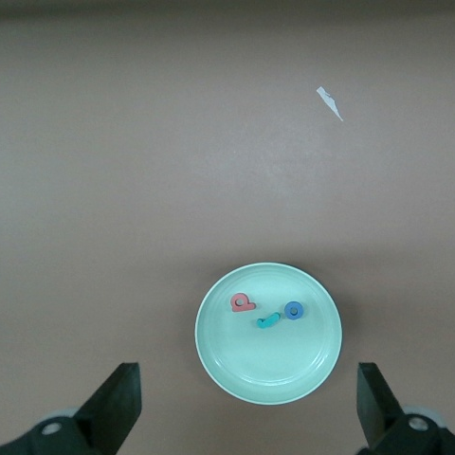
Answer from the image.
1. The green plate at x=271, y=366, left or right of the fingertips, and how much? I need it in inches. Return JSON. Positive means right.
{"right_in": 0.3}
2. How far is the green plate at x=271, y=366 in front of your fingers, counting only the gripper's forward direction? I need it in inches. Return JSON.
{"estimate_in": 13.5}
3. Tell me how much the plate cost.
I can't tell the plate's price from the photo.
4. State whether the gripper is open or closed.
The gripper is open, with its two fingers spread apart.
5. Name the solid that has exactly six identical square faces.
That solid is a cube.
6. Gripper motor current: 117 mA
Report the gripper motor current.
117 mA
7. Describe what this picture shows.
A round mint-green plate holding three small colourful pieces sits on a plain greyish-beige surface, with two dark gripper fingers at the bottom edge and a small white scrap farther off.
